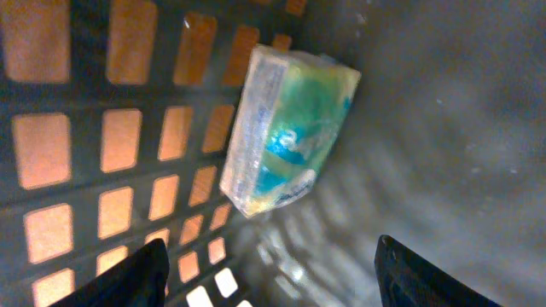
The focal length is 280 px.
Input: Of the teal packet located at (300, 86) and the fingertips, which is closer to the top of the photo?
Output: the teal packet located at (300, 86)
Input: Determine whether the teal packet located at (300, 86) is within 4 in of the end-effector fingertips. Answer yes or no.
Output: yes
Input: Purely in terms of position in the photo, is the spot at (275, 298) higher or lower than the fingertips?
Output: lower
